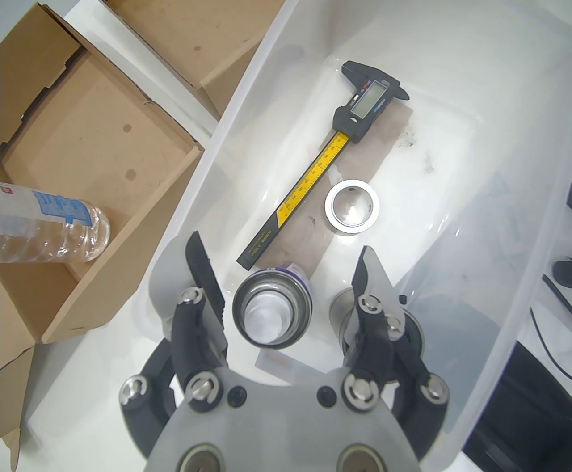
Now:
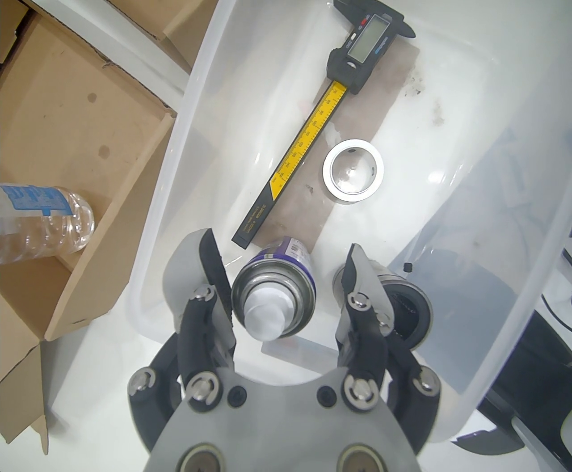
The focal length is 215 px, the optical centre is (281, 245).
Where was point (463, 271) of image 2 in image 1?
[454, 303]
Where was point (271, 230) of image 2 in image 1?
[274, 255]
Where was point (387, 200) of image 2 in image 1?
[383, 235]
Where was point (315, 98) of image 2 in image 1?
[321, 144]
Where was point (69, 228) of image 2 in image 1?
[86, 239]
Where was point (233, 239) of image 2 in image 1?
[238, 260]
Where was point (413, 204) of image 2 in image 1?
[407, 240]
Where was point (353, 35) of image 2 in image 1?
[356, 97]
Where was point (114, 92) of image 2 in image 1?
[148, 126]
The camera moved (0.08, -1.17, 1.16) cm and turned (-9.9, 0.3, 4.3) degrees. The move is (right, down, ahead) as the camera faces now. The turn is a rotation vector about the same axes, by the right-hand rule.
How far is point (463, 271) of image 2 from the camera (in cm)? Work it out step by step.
Same point in image 1: (454, 303)
Lens distortion: too large to triangulate
Estimated depth ≈ 14.3 cm
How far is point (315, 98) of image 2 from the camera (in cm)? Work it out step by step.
Same point in image 1: (321, 144)
Lens distortion: small
With the camera's turn undone = (321, 144) rotated by (9.9, -0.3, -4.3) degrees = (314, 91)
Parallax in y = 91 - 98 = -7 px, too small to triangulate
Estimated depth ≈ 18.1 cm
